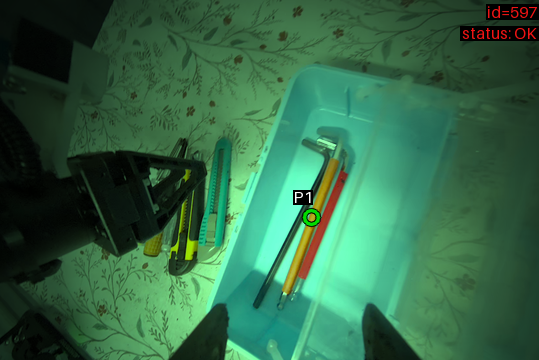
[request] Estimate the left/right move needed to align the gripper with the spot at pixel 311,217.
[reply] 2.2 cm to the right.
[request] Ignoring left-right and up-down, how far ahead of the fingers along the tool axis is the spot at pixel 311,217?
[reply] Roughly 15.4 cm ahead of the tips.
